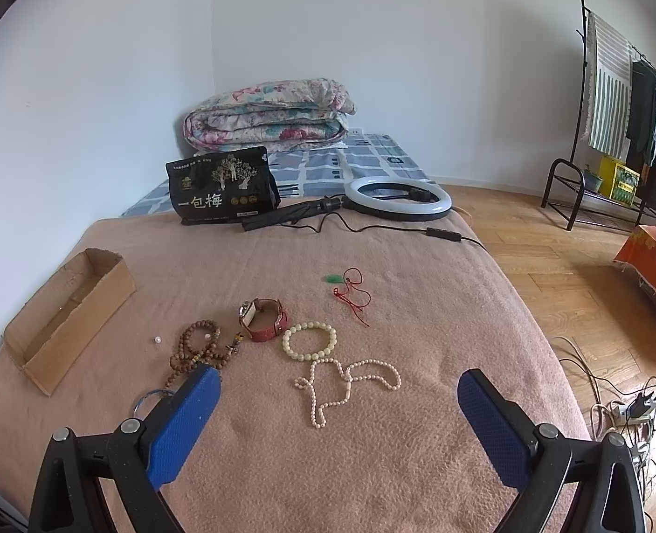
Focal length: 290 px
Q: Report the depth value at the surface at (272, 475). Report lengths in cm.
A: 19.8 cm.
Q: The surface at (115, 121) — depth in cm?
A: 67.2 cm.
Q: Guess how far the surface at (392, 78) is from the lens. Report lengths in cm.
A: 136.9 cm.
